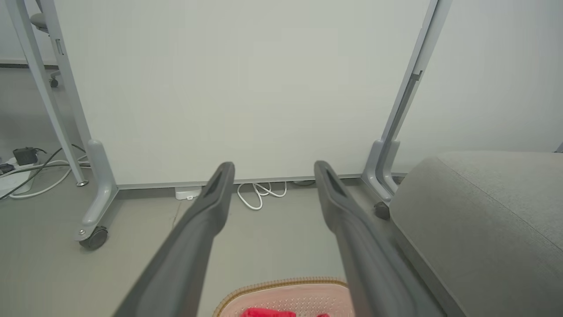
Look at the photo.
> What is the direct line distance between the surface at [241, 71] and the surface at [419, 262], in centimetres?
69.0 centimetres or so.
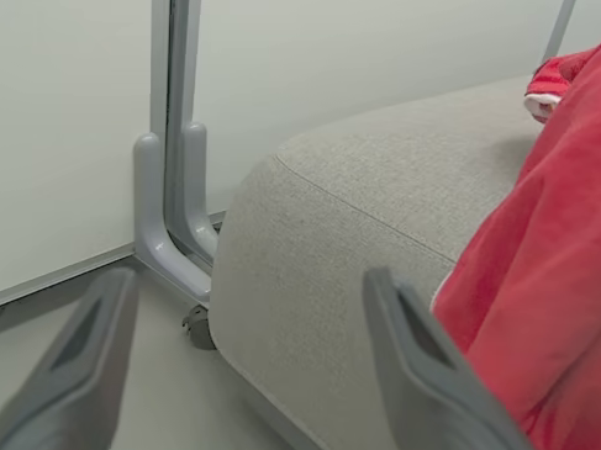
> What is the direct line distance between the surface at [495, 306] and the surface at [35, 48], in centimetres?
57.8 centimetres or so.
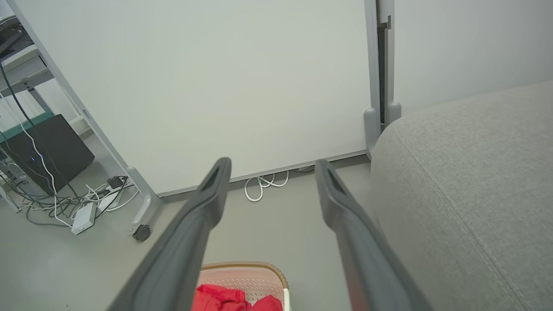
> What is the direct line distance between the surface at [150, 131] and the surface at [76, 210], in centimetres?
90.4 centimetres or so.
